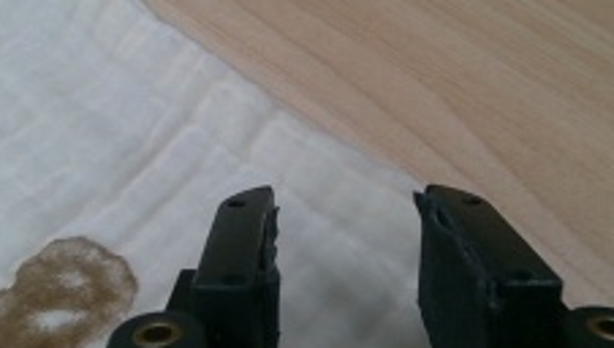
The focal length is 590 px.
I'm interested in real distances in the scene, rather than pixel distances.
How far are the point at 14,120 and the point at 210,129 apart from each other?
0.152 ft

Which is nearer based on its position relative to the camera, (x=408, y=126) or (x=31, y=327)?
(x=31, y=327)

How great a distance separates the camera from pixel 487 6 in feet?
0.535

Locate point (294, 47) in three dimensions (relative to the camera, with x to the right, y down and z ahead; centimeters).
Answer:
(-0.3, -3.2, 15.3)

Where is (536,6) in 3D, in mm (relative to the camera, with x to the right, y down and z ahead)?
(63, -46, 164)

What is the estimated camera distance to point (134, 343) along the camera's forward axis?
6.4 cm

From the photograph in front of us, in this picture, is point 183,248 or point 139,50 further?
point 139,50

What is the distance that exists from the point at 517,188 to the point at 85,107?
4.05 inches

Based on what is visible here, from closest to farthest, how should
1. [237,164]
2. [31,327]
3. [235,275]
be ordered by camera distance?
[235,275] → [31,327] → [237,164]

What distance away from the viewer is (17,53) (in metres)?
0.148

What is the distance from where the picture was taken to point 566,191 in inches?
5.31

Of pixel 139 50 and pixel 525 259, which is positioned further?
pixel 139 50

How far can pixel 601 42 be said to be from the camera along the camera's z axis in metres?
0.158

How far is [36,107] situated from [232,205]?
2.93 inches

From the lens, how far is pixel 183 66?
5.83 inches

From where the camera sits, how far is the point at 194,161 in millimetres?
135

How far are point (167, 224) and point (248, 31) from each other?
5.8 centimetres

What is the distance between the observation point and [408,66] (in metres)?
0.151

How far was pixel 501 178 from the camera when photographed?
0.446 ft

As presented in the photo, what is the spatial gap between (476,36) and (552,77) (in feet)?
0.072

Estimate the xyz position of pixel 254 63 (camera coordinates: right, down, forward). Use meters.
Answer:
(-0.013, -0.028, 0.150)

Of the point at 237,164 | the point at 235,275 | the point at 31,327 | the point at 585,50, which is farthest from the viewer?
the point at 585,50

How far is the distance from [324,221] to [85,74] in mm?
70
